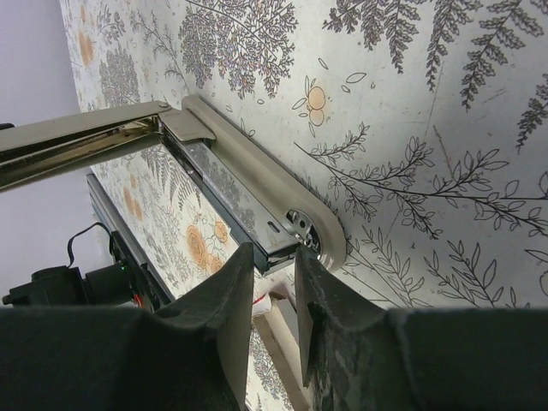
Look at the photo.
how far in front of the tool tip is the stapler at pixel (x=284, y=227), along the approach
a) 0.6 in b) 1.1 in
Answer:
a
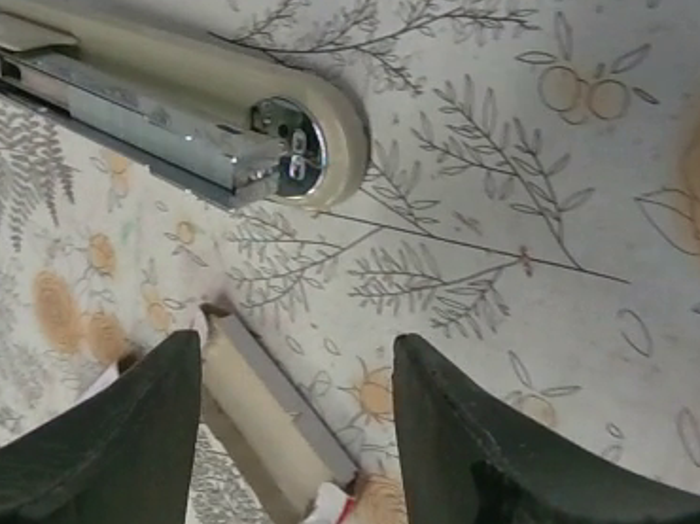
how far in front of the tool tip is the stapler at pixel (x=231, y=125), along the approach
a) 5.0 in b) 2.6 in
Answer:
b
